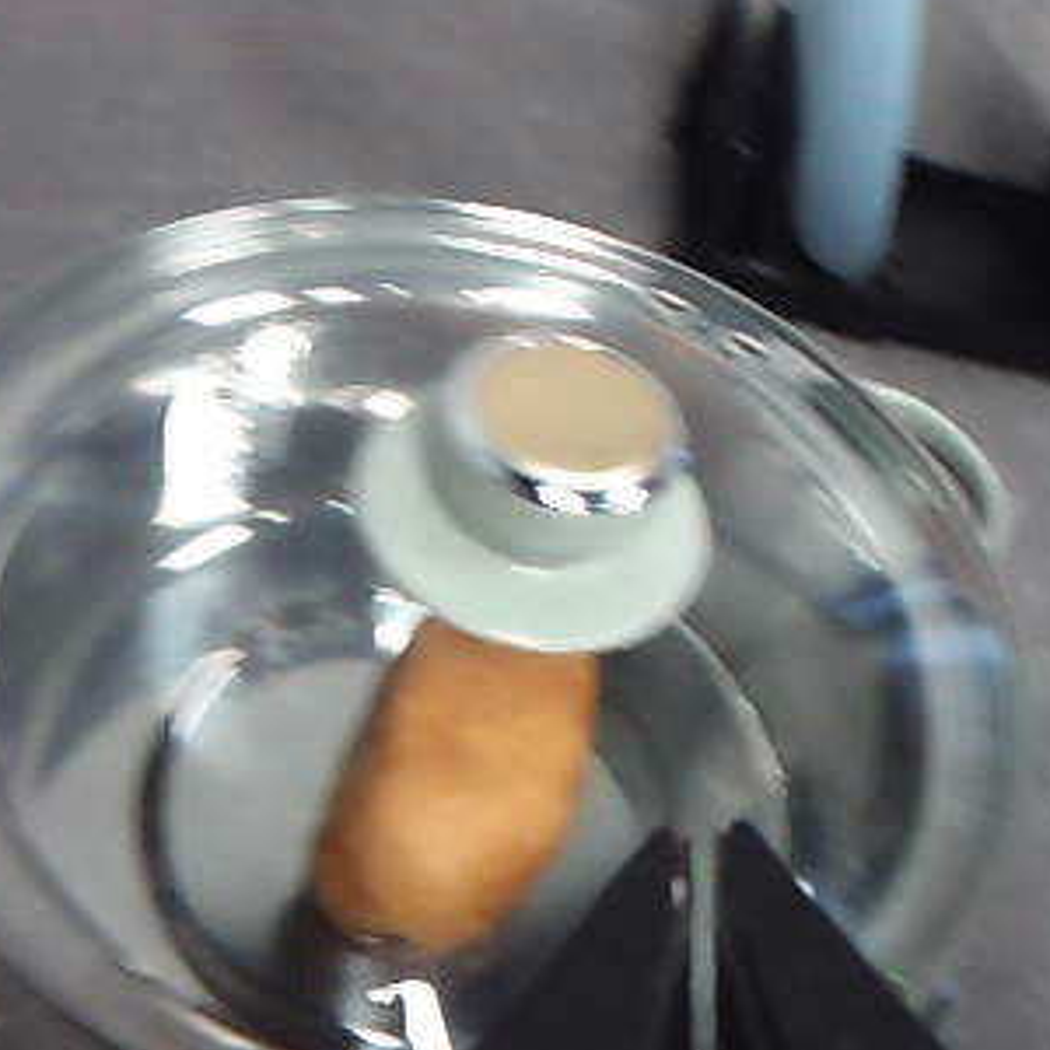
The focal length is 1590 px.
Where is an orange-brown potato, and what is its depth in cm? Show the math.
Position in the image: (463, 771)
Endpoints: (356, 748), (564, 831)
Size in pixels = √((564 - 356)² + (831 - 748)²) = 224 px
Actual size ≈ 5.0 cm
Distance from the camera = focal length · actual size / size in pixels = 1590 · 5.0 / 224 = 35.5 cm
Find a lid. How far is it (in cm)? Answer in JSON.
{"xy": [285, 435], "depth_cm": 41.2}
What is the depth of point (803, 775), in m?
0.44
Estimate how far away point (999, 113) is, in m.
0.83
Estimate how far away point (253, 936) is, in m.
0.39
